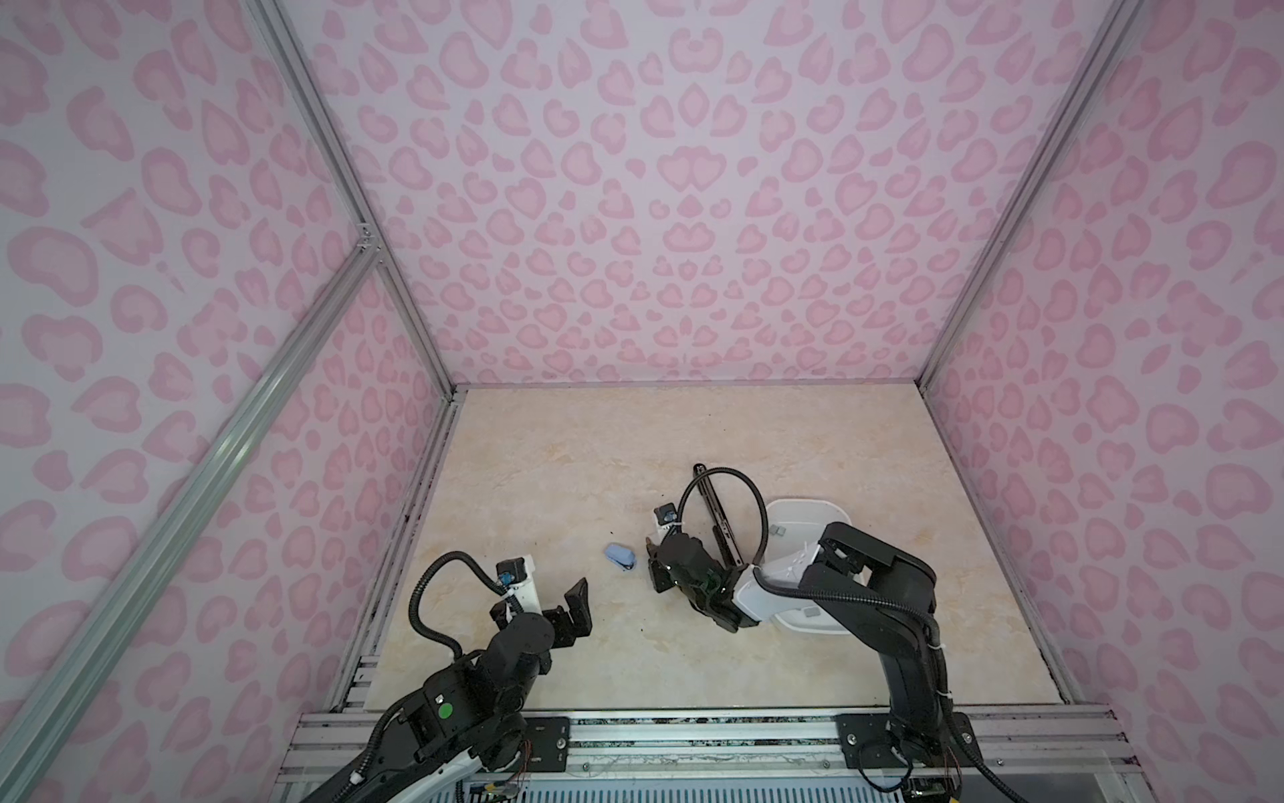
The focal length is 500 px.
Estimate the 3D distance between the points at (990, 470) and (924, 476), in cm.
13.3
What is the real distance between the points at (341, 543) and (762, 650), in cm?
75.8
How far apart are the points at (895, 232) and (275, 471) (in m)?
1.146
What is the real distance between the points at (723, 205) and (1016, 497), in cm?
79.7
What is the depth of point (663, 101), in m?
0.814
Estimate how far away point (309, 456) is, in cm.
80.4
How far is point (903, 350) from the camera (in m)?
1.204
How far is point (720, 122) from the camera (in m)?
0.835
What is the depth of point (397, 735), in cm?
54.0
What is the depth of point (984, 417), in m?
1.068
